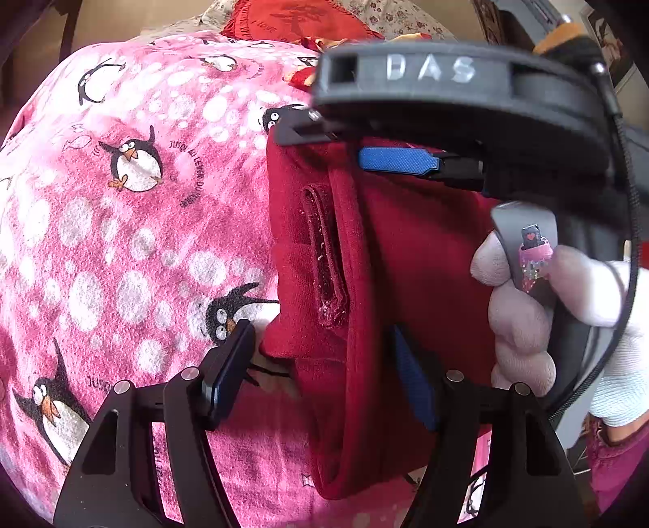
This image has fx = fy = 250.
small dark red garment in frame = Yes
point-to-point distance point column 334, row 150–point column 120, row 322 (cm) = 14.4
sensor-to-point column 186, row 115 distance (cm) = 12.6
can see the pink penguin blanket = Yes
